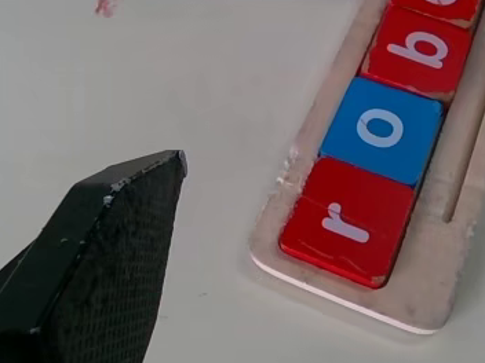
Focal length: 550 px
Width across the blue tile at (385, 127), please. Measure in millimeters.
31 mm

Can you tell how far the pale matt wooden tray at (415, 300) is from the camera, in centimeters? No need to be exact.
15 cm

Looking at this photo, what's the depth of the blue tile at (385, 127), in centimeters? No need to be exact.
17 cm

